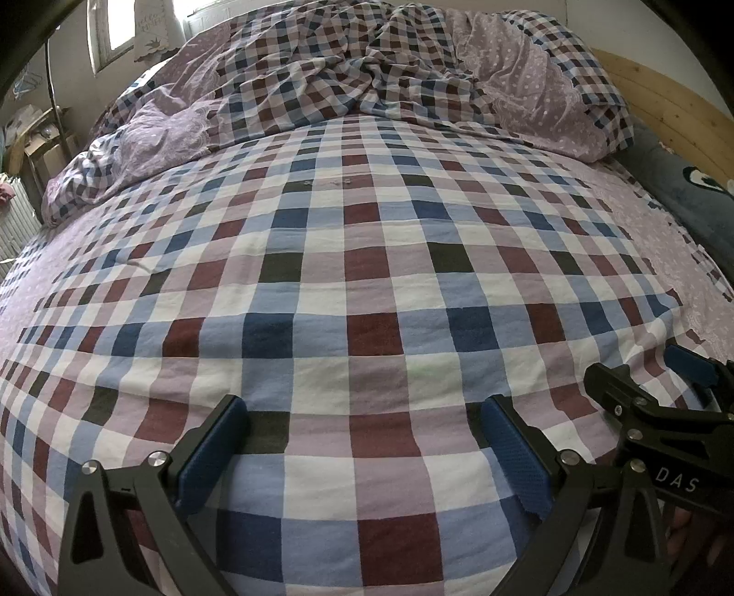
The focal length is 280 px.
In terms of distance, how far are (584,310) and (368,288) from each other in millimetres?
137

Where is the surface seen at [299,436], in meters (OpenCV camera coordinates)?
(-0.023, 0.045, 0.099)

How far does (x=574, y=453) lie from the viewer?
61 mm

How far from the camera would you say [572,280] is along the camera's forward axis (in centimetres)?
15.1

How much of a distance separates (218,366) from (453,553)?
120 mm

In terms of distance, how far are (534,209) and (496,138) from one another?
0.799 feet

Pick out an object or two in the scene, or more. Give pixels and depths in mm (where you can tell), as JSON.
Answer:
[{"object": "window", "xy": [110, 37]}, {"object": "rumpled quilt", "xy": [367, 83], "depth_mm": 382}]

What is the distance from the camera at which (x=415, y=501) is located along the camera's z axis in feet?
0.260

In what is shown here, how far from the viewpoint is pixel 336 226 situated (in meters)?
0.177

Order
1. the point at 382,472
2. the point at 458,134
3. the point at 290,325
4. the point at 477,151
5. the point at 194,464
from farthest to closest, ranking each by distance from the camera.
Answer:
the point at 458,134
the point at 477,151
the point at 290,325
the point at 382,472
the point at 194,464

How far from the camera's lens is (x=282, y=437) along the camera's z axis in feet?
0.325

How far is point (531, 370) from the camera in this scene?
4.57 inches

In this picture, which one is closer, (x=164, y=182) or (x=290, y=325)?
(x=290, y=325)

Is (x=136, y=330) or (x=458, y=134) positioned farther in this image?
(x=458, y=134)

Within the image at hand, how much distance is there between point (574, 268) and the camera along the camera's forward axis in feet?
0.520

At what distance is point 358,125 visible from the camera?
344mm

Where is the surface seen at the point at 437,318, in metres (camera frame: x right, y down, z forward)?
(0.037, 0.000, 0.133)

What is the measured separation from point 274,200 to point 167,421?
0.582ft
